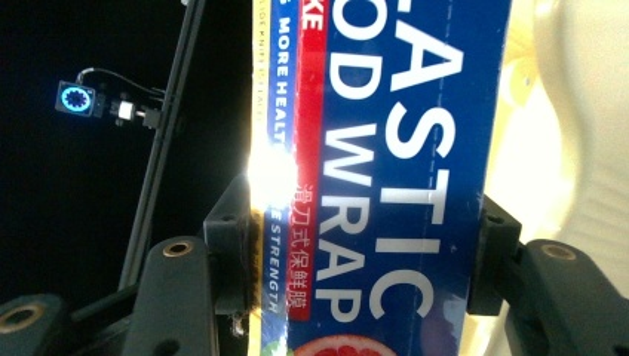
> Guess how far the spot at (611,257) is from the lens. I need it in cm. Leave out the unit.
23.1
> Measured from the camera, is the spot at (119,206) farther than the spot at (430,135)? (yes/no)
Yes
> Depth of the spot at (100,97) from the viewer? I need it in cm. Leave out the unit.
76.9
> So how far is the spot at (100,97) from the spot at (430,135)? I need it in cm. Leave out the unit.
90.1
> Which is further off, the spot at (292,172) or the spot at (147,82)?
spot at (147,82)
